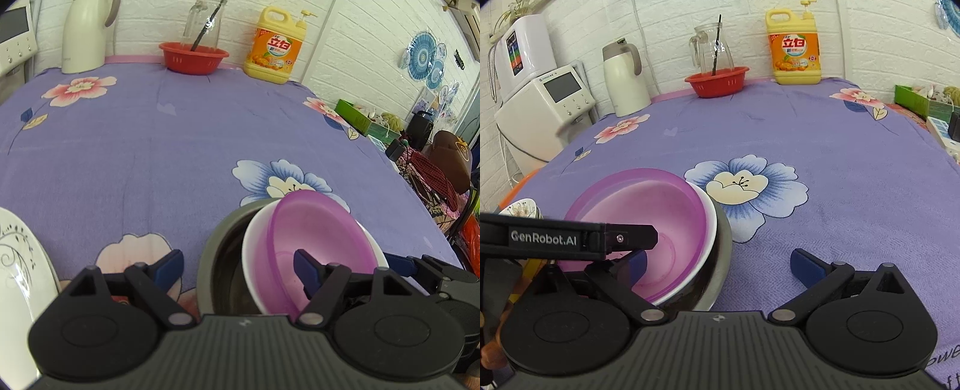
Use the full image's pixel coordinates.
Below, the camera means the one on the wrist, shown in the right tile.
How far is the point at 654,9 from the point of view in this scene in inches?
21.10

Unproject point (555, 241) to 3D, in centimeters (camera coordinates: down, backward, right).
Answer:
(1.7, -6.4, -6.0)

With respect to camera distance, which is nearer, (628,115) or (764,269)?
(764,269)

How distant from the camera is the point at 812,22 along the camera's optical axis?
442 mm

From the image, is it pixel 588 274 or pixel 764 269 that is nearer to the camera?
pixel 588 274

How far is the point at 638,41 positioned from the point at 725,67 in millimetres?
363

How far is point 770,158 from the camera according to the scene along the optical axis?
26.5 centimetres

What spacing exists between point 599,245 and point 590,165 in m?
0.37

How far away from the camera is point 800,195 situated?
0.664ft

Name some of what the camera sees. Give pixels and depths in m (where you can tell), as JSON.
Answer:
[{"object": "purple bowl", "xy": [648, 222]}, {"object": "white thermos", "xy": [624, 78], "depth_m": 0.588}, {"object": "steel bowl", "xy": [720, 270]}, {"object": "small flowered cup", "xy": [522, 208]}, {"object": "yellow detergent bottle", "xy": [795, 51], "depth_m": 0.502}, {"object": "red basket", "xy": [716, 81], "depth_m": 0.520}]

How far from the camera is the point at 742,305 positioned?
0.13 metres

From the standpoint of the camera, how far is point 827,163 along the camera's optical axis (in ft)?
0.77

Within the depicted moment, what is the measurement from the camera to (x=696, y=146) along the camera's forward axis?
0.33 m

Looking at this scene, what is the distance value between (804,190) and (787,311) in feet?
0.54

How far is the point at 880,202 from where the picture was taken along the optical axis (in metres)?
0.17

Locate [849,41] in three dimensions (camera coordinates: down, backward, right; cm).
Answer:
(-51.5, -51.9, 43.1)

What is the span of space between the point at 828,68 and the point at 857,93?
0.25 meters
